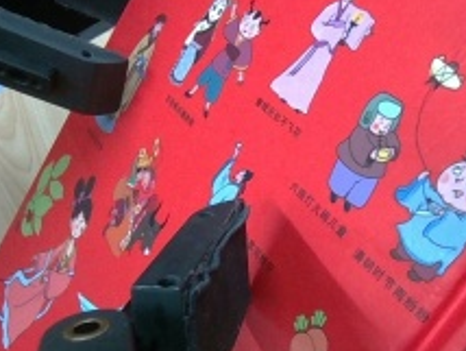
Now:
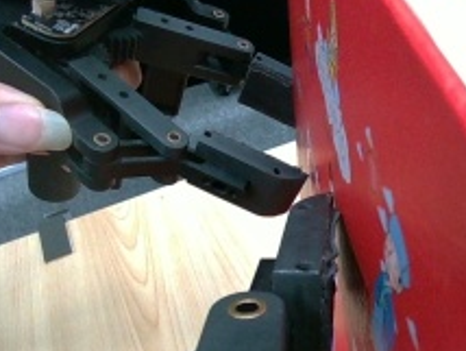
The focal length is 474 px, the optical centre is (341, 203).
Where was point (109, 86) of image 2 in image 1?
out of view
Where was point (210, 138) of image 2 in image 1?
moved
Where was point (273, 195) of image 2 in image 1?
moved
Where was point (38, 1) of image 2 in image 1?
out of view
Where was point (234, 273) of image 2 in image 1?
hidden
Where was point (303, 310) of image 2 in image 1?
on the gripper
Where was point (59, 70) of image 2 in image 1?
out of view
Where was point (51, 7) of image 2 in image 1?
out of view
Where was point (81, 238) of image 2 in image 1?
out of view
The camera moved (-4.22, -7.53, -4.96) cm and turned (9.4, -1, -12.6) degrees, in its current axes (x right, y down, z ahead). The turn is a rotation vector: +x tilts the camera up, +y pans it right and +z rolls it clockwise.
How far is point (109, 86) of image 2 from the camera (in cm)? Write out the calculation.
Match in image 1: out of view, so can't triangulate
Depth ~ 15.9 cm
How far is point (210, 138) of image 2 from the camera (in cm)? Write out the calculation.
Match in image 1: it moved, so can't triangulate
Depth ~ 16.3 cm
